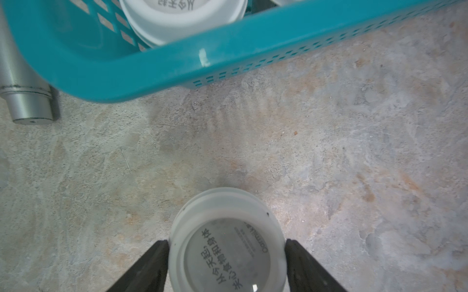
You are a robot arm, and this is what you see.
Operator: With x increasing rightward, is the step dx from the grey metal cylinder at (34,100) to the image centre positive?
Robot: yes
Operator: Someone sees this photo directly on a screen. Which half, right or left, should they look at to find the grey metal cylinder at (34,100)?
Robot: left
